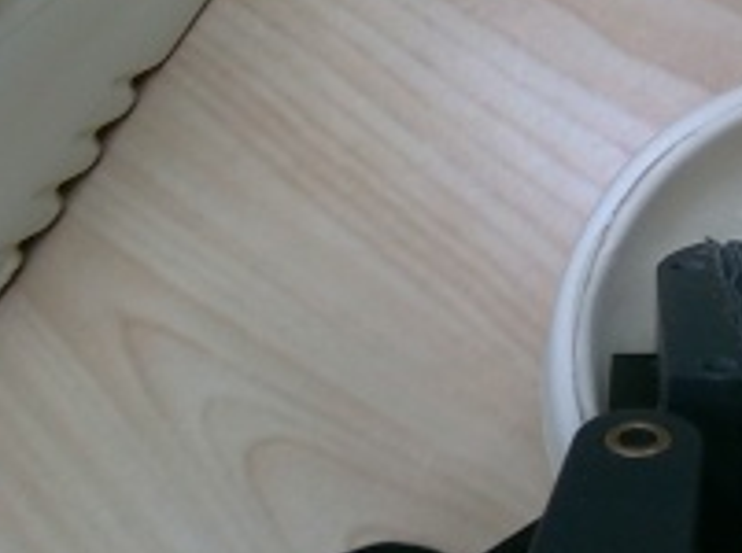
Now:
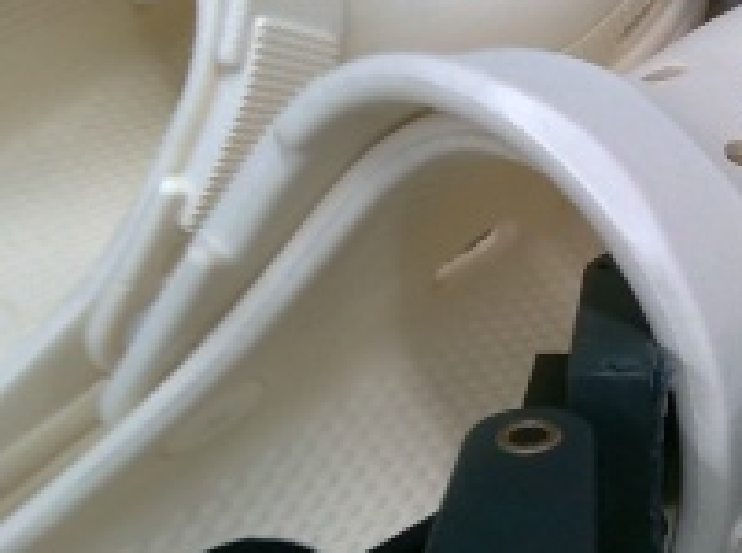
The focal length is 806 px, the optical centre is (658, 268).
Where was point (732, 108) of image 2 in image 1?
out of view
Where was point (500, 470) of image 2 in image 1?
on the gripper
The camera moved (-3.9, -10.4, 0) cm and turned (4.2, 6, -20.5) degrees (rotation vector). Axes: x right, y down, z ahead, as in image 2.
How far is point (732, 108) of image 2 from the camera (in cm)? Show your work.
In image 1: out of view, so can't triangulate
Estimated depth ≈ 13.9 cm
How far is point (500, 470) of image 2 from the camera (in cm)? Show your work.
In image 1: it moves with the camera, so can't triangulate
Estimated depth ≈ 6.6 cm
